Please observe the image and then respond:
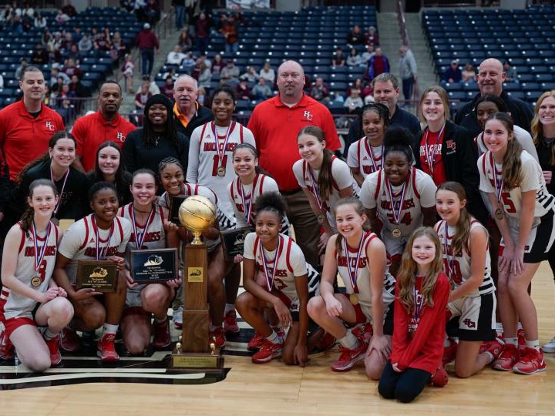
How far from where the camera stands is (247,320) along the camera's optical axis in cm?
428

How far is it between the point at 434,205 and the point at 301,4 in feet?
52.7

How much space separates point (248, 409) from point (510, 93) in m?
10.3

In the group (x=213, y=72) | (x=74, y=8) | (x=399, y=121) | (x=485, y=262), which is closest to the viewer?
(x=485, y=262)

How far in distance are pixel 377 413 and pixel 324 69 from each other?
1076 cm

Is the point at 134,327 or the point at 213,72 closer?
the point at 134,327

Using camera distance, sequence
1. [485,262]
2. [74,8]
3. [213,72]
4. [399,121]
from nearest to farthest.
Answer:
[485,262]
[399,121]
[213,72]
[74,8]

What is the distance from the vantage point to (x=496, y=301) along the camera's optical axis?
4053 millimetres

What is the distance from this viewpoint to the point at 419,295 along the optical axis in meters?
3.76

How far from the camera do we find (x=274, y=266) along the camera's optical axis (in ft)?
13.8

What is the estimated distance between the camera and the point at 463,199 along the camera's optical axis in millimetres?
3891

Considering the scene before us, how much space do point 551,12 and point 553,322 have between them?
13878 millimetres

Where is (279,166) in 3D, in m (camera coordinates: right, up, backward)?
(0.01, 0.27, -4.84)

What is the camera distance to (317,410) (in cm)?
345

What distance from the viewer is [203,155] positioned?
4.77 meters

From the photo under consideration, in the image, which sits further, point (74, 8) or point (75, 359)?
point (74, 8)

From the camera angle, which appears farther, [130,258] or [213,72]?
[213,72]

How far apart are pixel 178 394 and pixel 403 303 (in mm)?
1201

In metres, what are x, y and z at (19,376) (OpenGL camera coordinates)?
(-1.35, -0.88, -3.93)

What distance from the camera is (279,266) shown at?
13.7 ft

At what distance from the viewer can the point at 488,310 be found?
13.0 feet

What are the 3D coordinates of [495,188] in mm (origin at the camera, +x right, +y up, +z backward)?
(1176, 106, -4049)

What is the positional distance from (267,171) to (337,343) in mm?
1198
